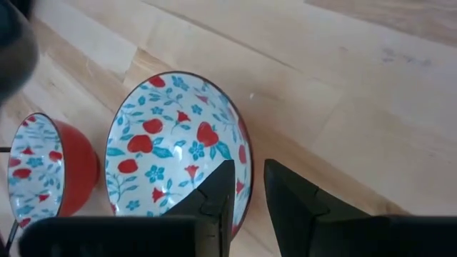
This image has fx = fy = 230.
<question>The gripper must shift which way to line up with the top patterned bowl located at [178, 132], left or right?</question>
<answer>left</answer>
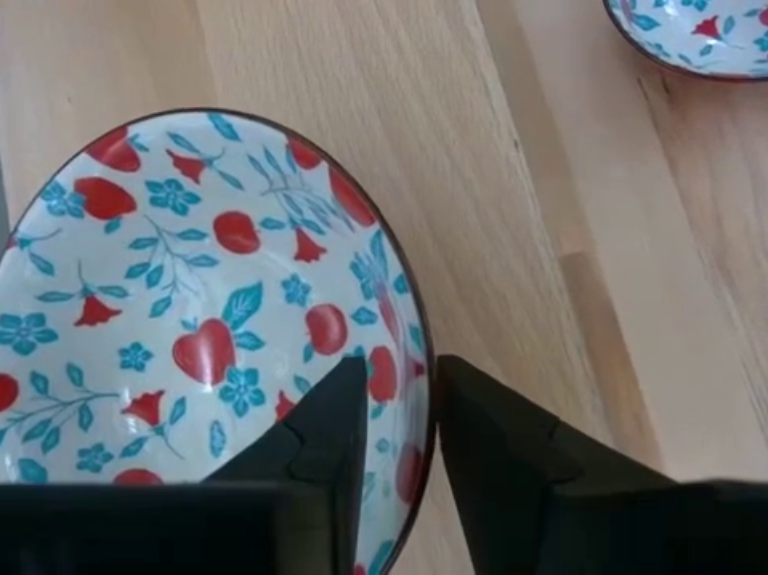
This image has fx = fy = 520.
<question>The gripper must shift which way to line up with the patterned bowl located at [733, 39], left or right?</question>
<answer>right</answer>
